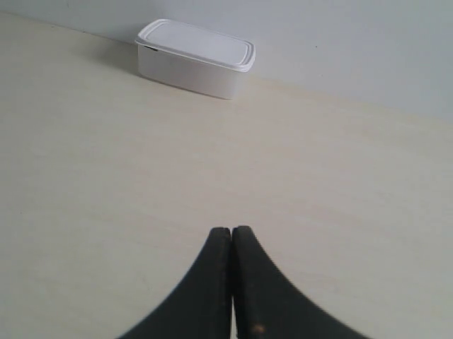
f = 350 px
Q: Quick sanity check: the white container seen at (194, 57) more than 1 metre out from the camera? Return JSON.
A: {"result": false}
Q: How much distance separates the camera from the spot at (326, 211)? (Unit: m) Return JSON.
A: {"result_m": 0.409}
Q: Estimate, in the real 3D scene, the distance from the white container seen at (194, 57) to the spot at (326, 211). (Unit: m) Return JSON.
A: {"result_m": 0.296}
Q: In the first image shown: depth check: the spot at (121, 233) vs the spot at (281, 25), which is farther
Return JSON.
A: {"result": "spot at (281, 25)"}
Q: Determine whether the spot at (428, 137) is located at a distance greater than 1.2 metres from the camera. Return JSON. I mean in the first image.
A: {"result": false}
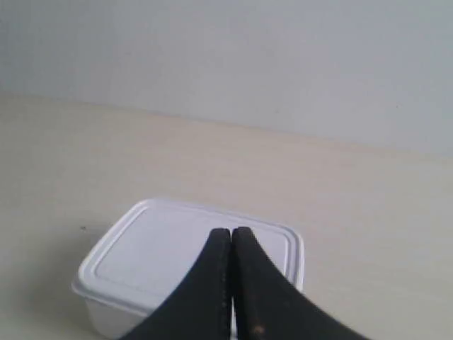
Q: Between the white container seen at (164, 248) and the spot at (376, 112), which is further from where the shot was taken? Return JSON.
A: {"result": "spot at (376, 112)"}
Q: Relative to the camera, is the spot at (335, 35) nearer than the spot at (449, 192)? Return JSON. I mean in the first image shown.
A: {"result": false}
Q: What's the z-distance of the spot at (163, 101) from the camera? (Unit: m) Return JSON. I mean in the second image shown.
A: {"result_m": 0.751}
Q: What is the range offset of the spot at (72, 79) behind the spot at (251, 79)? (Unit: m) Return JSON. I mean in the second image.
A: {"result_m": 0.119}
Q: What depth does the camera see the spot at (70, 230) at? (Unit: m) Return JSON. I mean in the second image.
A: {"result_m": 0.436}
